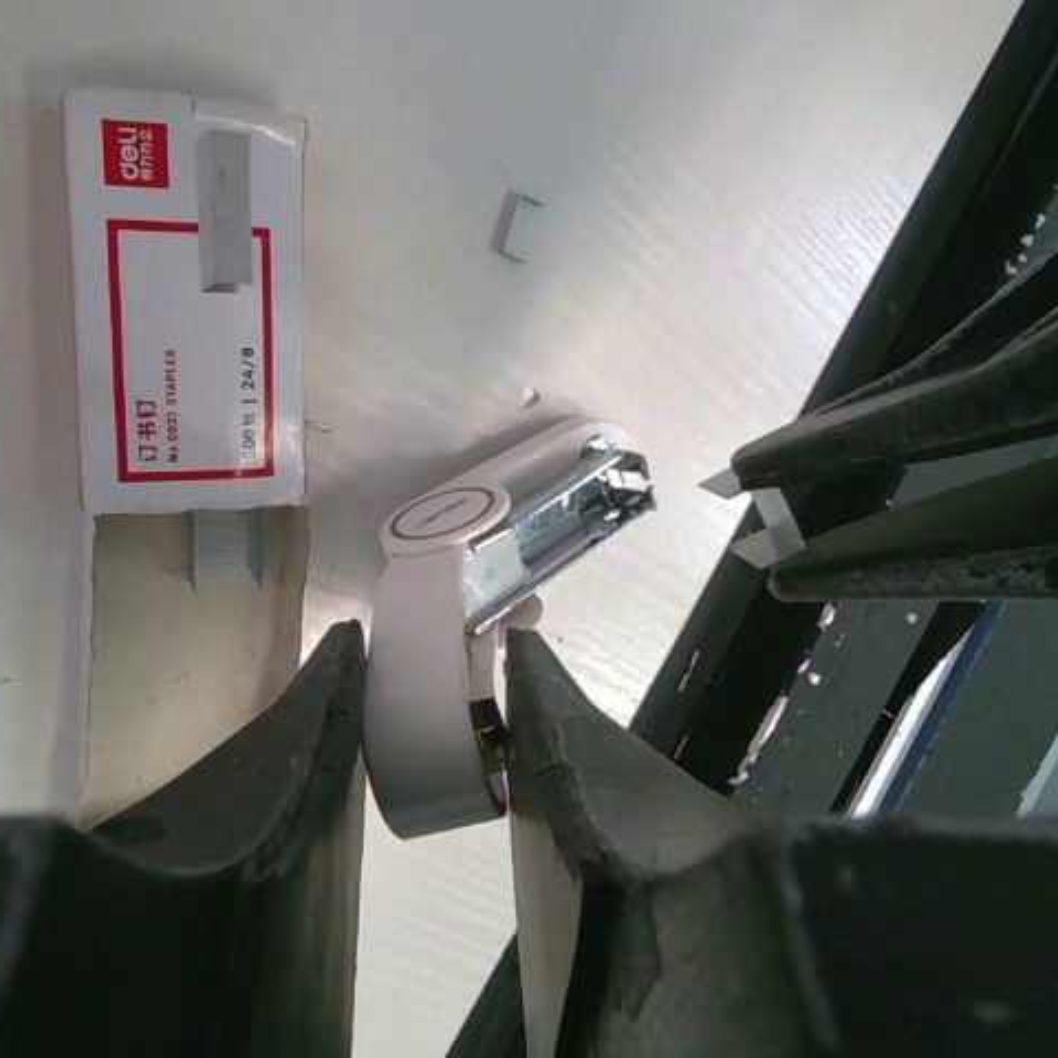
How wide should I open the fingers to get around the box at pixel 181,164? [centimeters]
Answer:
3.7 centimeters
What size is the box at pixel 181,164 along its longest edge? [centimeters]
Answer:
6.7 centimeters
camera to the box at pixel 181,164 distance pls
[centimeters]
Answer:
15.3 centimeters
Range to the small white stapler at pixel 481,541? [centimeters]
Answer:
16.7 centimeters
